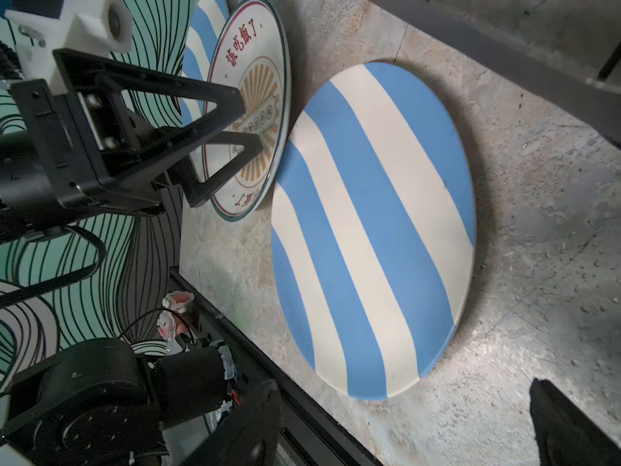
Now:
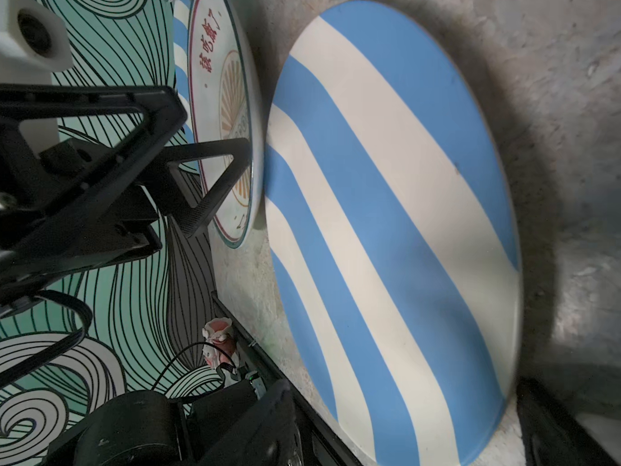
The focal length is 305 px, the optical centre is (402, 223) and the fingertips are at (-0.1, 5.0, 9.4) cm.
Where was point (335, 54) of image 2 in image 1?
[368, 92]
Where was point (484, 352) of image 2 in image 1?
[446, 302]
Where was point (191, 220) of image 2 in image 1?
[198, 193]
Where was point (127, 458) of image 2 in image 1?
[100, 390]
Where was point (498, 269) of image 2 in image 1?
[461, 249]
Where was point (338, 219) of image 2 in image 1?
[345, 205]
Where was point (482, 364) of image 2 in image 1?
[444, 310]
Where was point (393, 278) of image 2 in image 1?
[386, 253]
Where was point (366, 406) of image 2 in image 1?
[343, 354]
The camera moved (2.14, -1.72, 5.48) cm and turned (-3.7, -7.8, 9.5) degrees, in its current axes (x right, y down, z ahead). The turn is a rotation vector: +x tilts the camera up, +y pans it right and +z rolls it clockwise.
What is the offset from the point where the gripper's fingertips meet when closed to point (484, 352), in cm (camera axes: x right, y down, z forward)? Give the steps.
Match in image 1: (446, 302)
Lens distortion: small
With the camera's turn undone = (446, 302) rotated by (3.7, 7.8, -9.5) degrees = (500, 272)
Disparity in y = 272 - 352 = -80 px
Pixels from centre = 272 - 223 = 49 px
Depth = (focal length * move down - pixels from centre * move ahead) / disparity = (305 * (-1.72) - 49 * 5.48) / (-80) = (-524.6 - 268.52) / (-80) = -793.12 / (-80) = 9.9 cm
Right of the camera: about 2.7 cm
Down from the camera: about 4.0 cm
Offset = (right, down, depth) - fingertips = (2.7, 4.0, 9.9) - (-0.1, 5.0, 9.4) = (2.8, -1.0, 0.5) cm
Between the fingers? maybe
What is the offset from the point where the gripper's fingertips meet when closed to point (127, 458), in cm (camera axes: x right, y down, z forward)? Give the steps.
Match in image 1: (100, 390)
Lens distortion: small
With the camera's turn undone = (100, 390) rotated by (3.7, 7.8, -9.5) degrees = (205, 387)
Disparity in x = 205 - 127 = 78 px
Pixels from centre = 205 - 402 = -197 px
Depth = (focal length * move right - pixels from centre * move ahead) / disparity = (305 * 2.14 - (-197) * 5.48) / 78 = (652.7 - (-1079.56)) / 78 = 1732.26 / 78 = 22.2 cm
Right of the camera: about -20.2 cm
Down from the camera: about 16.1 cm
Offset = (right, down, depth) - fingertips = (-20.2, 16.1, 22.2) - (-0.1, 5.0, 9.4) = (-20.1, 11.1, 12.8) cm
Between the fingers? no
